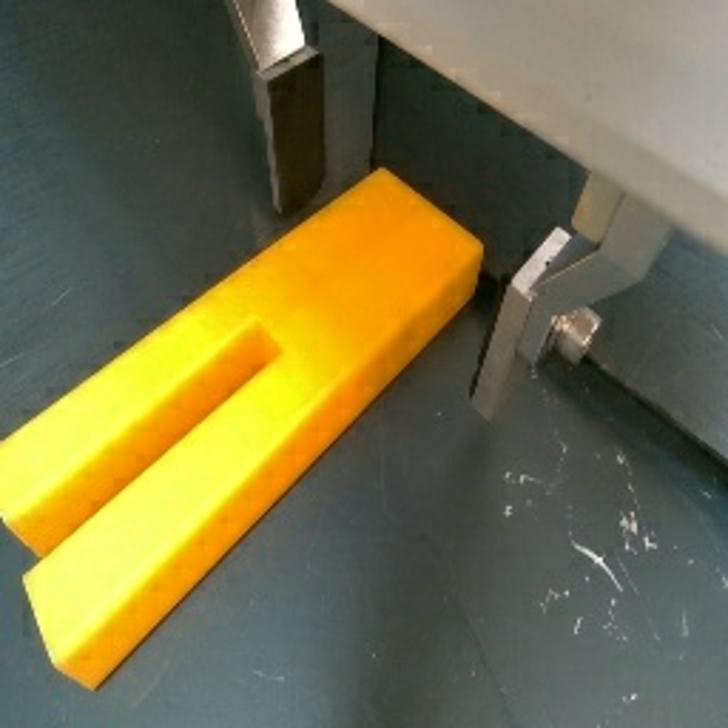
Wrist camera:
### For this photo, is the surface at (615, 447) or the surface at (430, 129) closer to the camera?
surface at (615, 447)

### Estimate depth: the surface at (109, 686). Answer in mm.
108

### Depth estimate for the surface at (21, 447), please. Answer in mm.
110

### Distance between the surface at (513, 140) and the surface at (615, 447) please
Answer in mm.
88

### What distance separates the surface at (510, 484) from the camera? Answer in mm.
135

